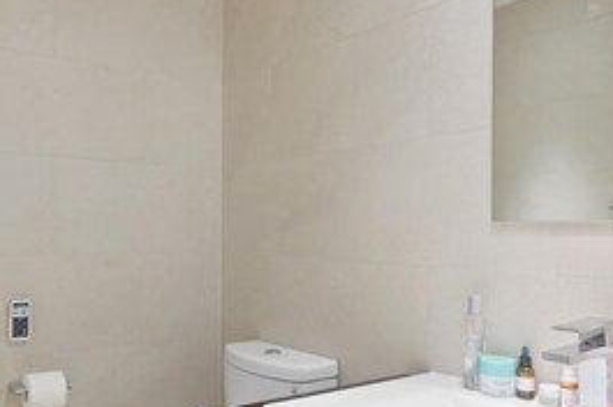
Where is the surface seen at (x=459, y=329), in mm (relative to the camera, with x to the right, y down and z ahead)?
(328, 286, 1387)

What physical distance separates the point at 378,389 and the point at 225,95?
129 centimetres

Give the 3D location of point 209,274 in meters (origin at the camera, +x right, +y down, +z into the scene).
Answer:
(-0.36, 0.26, 2.11)

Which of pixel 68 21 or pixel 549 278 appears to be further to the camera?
pixel 68 21

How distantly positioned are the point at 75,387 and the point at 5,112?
33.9 inches

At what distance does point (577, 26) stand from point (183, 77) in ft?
4.11

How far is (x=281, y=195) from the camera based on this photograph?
190 cm

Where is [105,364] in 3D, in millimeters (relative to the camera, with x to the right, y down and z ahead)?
(-651, 517, 1817)

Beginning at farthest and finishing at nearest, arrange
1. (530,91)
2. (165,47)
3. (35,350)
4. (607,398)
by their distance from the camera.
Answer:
(165,47)
(35,350)
(530,91)
(607,398)

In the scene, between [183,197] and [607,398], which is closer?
[607,398]

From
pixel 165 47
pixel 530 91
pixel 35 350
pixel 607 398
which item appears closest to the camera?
pixel 607 398

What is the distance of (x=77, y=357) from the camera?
1754mm

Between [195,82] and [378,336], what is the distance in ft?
3.66

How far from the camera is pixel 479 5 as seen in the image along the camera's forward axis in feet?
4.61

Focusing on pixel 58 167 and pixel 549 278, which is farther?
pixel 58 167

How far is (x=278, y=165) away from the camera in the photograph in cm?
191

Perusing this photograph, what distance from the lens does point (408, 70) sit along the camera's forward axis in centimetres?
154

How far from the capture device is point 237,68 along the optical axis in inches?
83.8

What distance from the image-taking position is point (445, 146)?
4.77ft

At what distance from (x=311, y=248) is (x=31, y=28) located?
1.06m

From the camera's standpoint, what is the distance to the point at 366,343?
159 cm

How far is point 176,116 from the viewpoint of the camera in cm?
206

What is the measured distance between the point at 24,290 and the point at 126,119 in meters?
0.64
